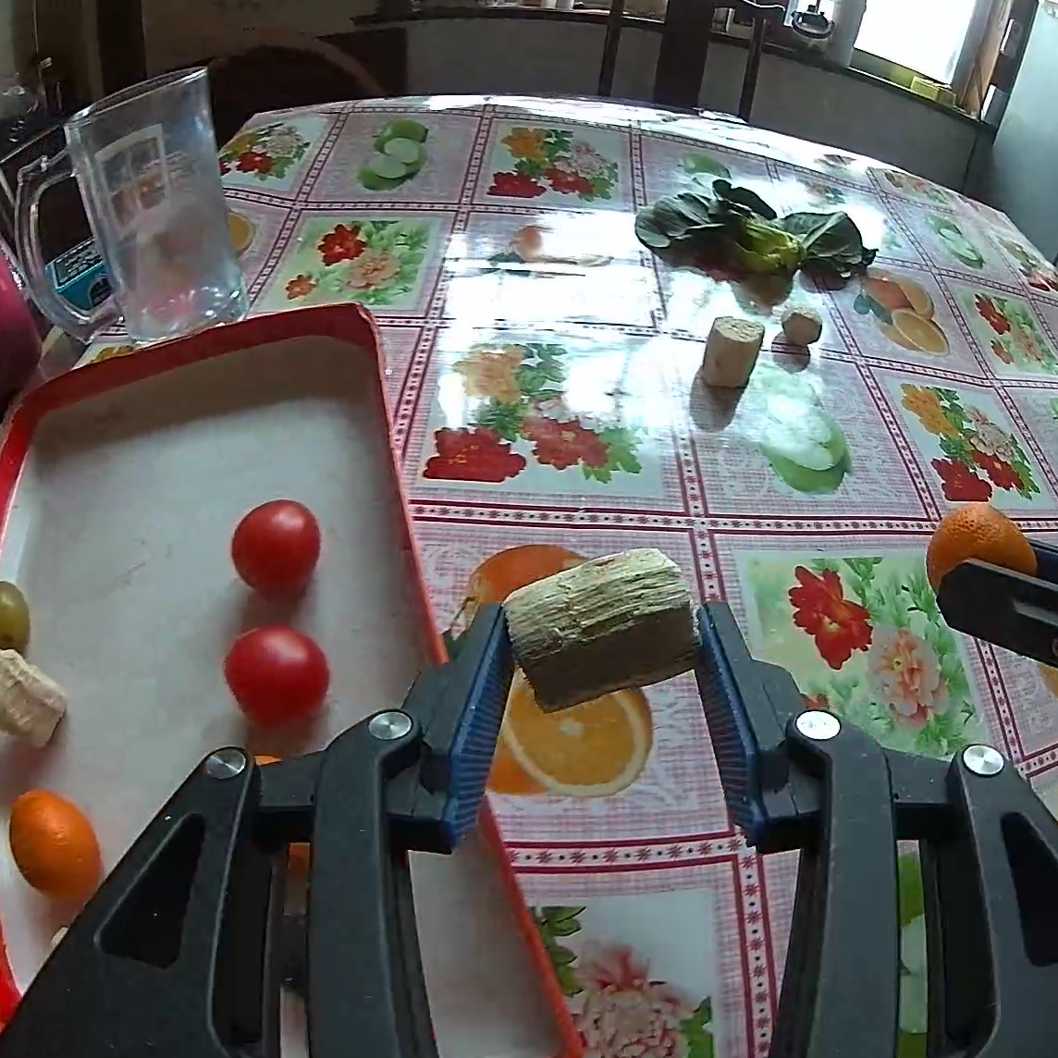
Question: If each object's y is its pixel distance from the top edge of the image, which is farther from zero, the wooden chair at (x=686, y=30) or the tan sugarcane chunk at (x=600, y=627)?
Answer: the tan sugarcane chunk

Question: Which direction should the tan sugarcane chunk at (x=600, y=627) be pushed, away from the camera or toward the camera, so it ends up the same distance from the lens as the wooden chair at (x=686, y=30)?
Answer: away from the camera

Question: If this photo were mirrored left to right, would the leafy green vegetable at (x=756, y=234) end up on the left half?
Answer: yes

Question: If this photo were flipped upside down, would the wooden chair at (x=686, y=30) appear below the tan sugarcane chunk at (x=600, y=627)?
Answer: yes

